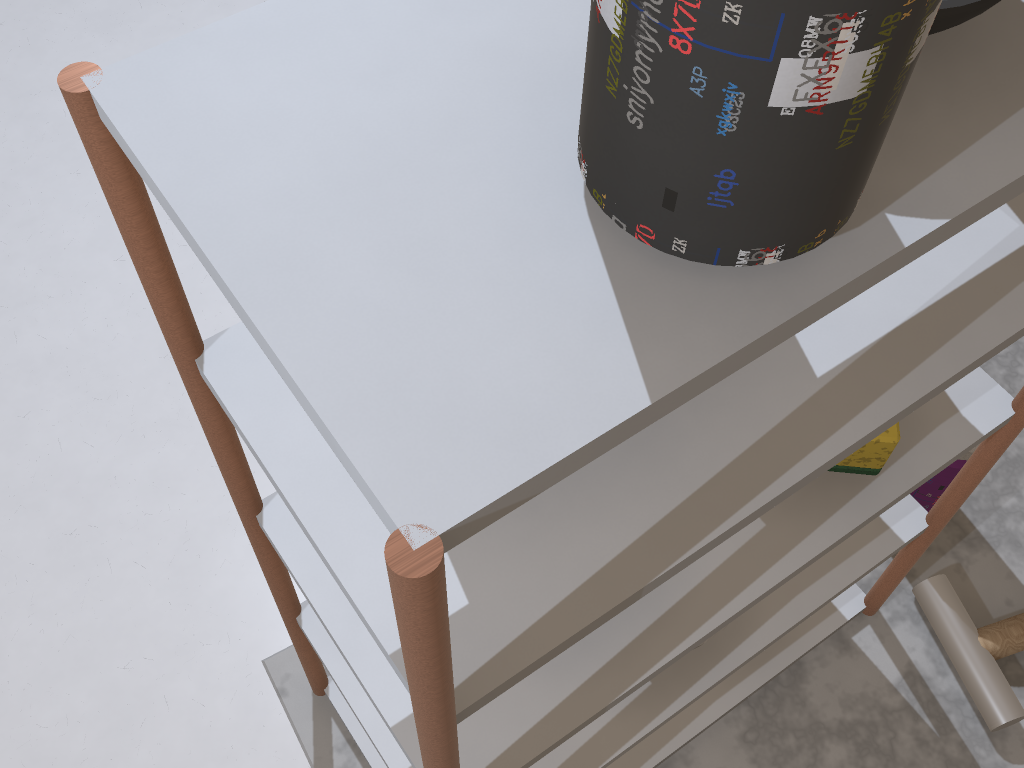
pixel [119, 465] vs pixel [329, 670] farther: pixel [119, 465]
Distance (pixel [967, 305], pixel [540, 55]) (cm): 23
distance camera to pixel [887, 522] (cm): 71
